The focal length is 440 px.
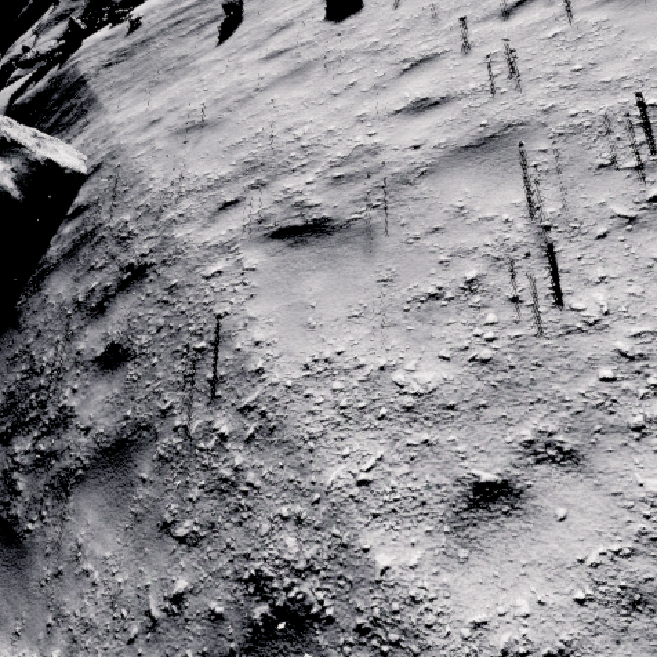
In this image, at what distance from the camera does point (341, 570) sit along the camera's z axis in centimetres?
232

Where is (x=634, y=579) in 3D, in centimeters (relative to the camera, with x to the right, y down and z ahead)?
(134, 109, 178)

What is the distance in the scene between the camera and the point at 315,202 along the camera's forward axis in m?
4.41

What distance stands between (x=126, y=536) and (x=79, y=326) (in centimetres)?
298

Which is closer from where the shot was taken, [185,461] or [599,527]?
[599,527]

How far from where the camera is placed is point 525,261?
3.02 metres

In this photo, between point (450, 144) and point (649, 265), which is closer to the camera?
point (649, 265)

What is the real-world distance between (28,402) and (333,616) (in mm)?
4763

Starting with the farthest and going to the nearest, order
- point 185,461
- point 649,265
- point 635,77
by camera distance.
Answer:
point 635,77 > point 185,461 > point 649,265

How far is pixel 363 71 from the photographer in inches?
233

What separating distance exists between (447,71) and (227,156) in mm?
2867

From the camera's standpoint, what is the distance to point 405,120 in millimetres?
4694

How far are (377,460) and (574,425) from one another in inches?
43.4

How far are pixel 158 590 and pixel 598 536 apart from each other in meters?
2.76

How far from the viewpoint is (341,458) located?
2.65m

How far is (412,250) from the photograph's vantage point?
3486 mm

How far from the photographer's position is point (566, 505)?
2.04 metres

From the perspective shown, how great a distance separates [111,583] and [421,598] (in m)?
2.46

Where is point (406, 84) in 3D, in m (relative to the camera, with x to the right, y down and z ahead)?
(0.92, -2.79, 5.19)

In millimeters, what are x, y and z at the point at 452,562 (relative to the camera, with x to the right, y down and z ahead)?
(615, 1161, 2085)

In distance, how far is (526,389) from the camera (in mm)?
2466

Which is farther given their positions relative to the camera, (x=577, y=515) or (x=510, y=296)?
(x=510, y=296)

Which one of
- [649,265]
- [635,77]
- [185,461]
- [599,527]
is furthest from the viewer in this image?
[635,77]
